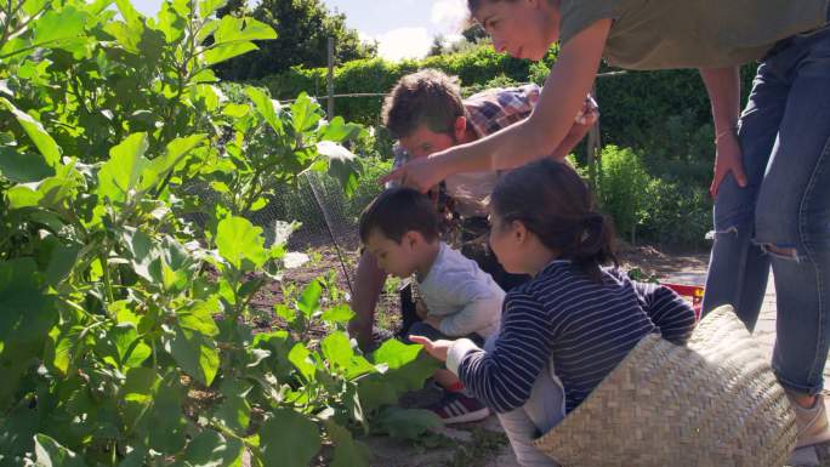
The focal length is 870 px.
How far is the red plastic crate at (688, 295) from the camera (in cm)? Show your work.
Edge pixels: (661, 283), (698, 318)
True size ~ 22.1 cm
Size in pixels = sqrt((698 - 661)**2 + (318 - 283)**2) = 51 px
Distance = focal length * true size / size in pixels = 870 * 22.1 / 51 = 377.0 cm
